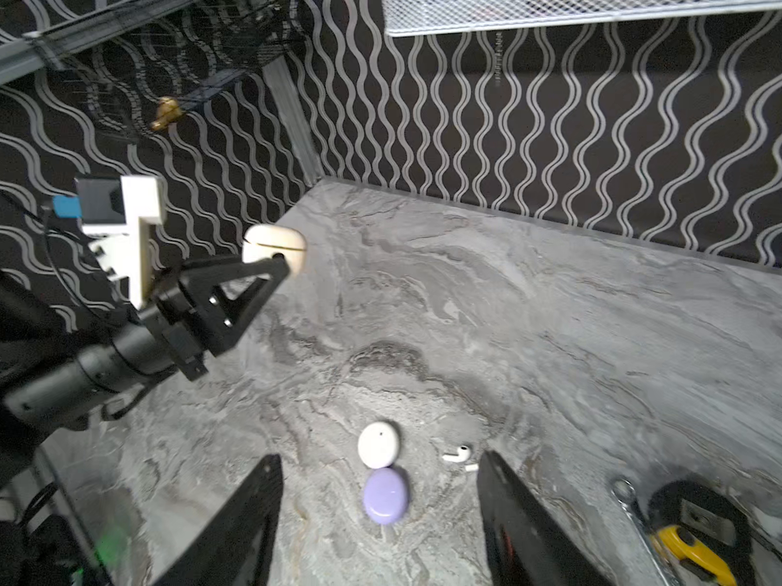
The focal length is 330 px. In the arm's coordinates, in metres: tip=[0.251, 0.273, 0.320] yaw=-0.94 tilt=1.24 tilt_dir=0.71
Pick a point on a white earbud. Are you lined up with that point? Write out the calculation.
White earbud: pixel (461, 455)
Going straight down, the gripper lands at: (445, 576)
Gap right in the picture ~ 0.031 m
Gap up in the picture ~ 0.097 m
Picture right, in the arm's axes = (cos(yaw), sin(yaw)) = (cos(-0.94), sin(-0.94)) = (0.590, -0.808)
Picture up, in the arm's axes = (-sin(yaw), cos(yaw)) = (0.808, 0.590)
Move = gap right * picture right + gap up * picture up = 0.031 * (0.590, -0.808) + 0.097 * (0.808, 0.590) = (0.097, 0.032) m
Target = tip + move = (0.251, 0.273) + (0.097, 0.032) = (0.348, 0.305) m
Distance to move = sqrt(0.097**2 + 0.032**2) = 0.102 m
Lined up (within 0.02 m)? 0.102 >= 0.02, so no
